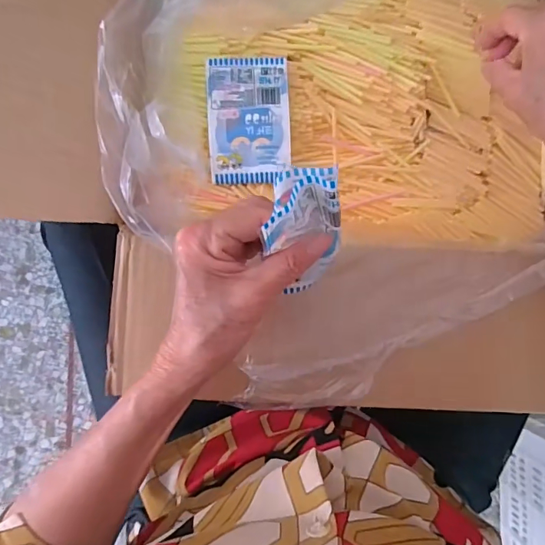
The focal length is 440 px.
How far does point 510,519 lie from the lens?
1019mm

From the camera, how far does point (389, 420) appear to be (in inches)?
19.03

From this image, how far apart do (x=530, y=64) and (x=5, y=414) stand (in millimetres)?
1170

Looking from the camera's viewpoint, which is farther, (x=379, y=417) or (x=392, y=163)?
(x=379, y=417)

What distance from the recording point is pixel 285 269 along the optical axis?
10.04 inches

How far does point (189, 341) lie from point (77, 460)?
10.8 cm

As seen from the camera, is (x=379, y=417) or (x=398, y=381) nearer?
(x=398, y=381)

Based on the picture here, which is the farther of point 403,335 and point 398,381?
point 398,381

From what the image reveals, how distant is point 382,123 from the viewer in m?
0.400

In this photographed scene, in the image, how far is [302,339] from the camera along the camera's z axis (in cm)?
33.2

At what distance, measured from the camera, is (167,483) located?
1.321 ft

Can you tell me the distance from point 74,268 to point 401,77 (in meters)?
0.404

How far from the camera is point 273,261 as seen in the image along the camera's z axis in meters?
0.254

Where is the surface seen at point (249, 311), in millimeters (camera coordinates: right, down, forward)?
(-13, 22, 251)

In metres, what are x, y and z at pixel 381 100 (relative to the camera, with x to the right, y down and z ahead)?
(0.098, -0.154, 0.394)

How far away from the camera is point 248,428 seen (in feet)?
1.388

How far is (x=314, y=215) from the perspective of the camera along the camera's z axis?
24.1cm

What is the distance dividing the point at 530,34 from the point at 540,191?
16.7cm

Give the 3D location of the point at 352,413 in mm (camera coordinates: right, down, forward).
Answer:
(83, 147, 456)

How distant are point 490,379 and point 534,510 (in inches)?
30.12

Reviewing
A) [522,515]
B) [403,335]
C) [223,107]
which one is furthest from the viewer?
[522,515]

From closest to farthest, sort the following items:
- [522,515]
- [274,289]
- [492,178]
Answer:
1. [274,289]
2. [492,178]
3. [522,515]

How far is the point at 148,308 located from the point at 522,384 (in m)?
0.326
